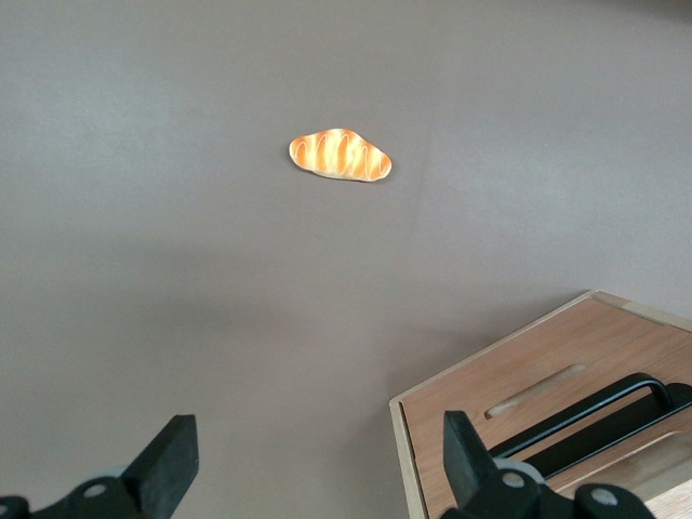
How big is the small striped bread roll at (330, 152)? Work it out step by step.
Actual size ≈ 13.2 cm
Edge pixels: (288, 148), (391, 159)
Size in pixels = √((391 − 288)² + (159 − 148)²) = 104 px
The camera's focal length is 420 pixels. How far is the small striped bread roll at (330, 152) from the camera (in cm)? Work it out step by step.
Distance = focal length × actual size / size in pixels = 420 × 13.2 / 104 = 53.3 cm
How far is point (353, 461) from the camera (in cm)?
62.5
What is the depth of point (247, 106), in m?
0.552
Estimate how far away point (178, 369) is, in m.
0.606
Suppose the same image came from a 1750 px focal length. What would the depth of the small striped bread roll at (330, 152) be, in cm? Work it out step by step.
Distance = focal length × actual size / size in pixels = 1750 × 13.2 / 104 = 222.1 cm
